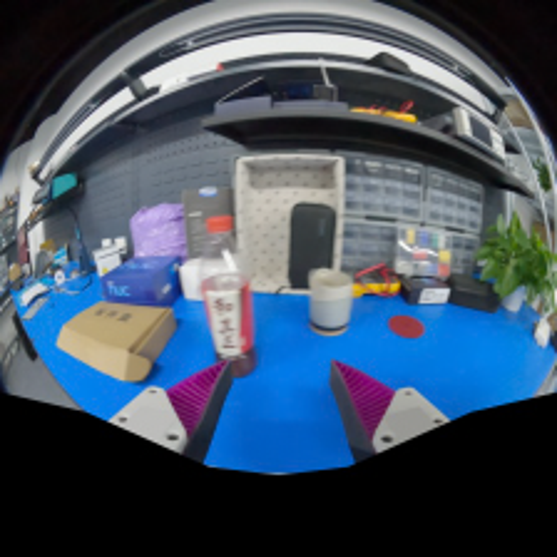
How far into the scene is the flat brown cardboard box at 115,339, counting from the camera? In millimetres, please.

317

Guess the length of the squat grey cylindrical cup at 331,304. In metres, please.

0.138

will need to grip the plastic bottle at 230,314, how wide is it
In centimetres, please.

6.5

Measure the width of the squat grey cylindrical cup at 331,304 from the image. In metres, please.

0.091

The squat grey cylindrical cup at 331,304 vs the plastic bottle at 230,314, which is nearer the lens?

plastic bottle

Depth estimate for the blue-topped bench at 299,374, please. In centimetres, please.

36.1

